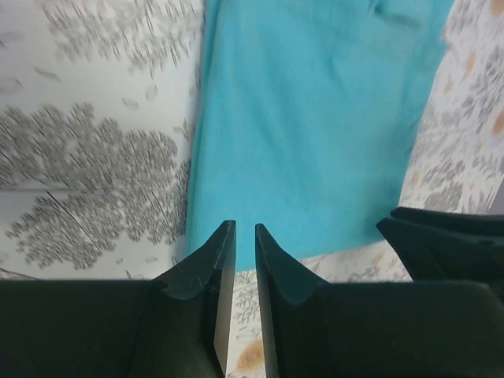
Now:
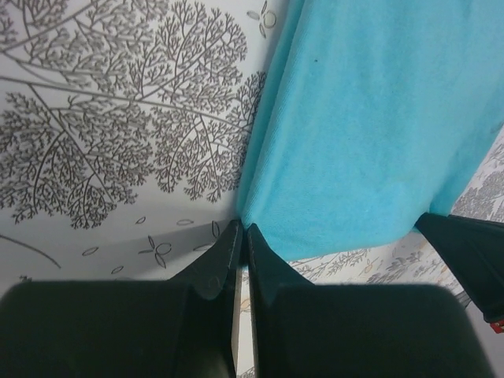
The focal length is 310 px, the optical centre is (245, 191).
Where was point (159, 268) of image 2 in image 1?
hidden
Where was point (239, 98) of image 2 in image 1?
[177, 176]
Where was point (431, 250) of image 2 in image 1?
[390, 264]
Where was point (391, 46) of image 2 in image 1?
[285, 126]
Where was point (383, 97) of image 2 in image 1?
[289, 158]
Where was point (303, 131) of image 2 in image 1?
[228, 190]
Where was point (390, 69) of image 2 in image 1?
[289, 140]
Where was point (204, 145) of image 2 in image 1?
[157, 208]
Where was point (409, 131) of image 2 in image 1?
[320, 177]
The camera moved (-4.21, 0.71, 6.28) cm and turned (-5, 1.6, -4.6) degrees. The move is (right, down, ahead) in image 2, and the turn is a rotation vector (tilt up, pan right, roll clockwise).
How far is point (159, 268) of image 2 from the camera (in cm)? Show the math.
Same point in image 1: hidden, so can't triangulate
Estimated depth ≈ 13.8 cm
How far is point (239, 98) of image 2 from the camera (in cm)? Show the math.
Same point in image 1: (177, 176)
Lens distortion: small
Corrected for the turn = (177, 176) rotated by (5, -1.6, 4.6) degrees = (170, 143)
Parallax in x = 170 - 239 = -69 px
Pixels from centre = 170 - 245 = -75 px
Depth = (focal length · move right - pixels from centre · move ahead) / parallax = (310 · (-4.21) - (-75) · 6.28) / (-69) = (-1305.1 - (-471)) / (-69) = -834.1 / (-69) = 12.1 cm
